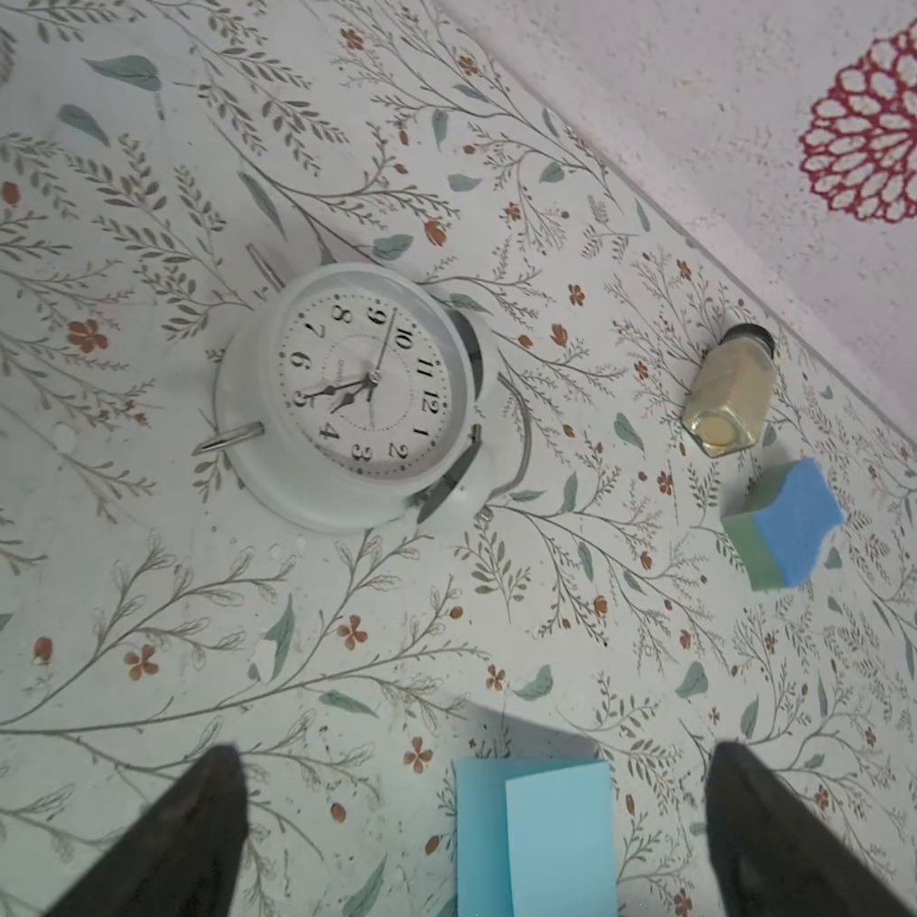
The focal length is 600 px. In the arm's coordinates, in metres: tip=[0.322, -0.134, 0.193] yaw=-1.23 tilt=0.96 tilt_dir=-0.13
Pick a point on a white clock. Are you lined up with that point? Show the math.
White clock: at (353, 394)
Going straight down, the gripper lands at: (213, 714)
Gap right in the image ≈ 0.031 m
Gap up in the image ≈ 0.121 m
Image right, in the arm's axes = (cos(yaw), sin(yaw)) = (cos(-1.23), sin(-1.23)) = (0.334, -0.942)
Image up, in the arm's axes = (-sin(yaw), cos(yaw)) = (0.942, 0.334)
Move = gap right × image right + gap up × image up = 0.031 × (0.334, -0.942) + 0.121 × (0.942, 0.334) = (0.124, 0.011) m
New position = tip + move = (0.322, -0.134) + (0.124, 0.011) = (0.446, -0.123) m
Distance to move = √(0.124² + 0.011²) = 0.124 m
Lined up (within 0.02 m)? 0.124 ≥ 0.02, so no
